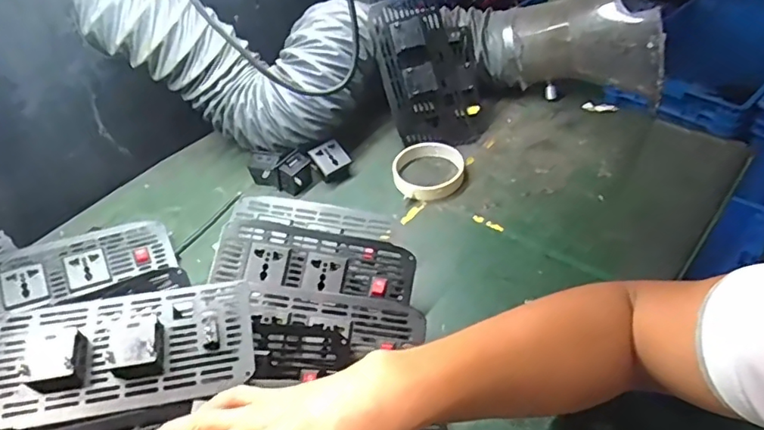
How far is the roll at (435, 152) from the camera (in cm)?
67.0
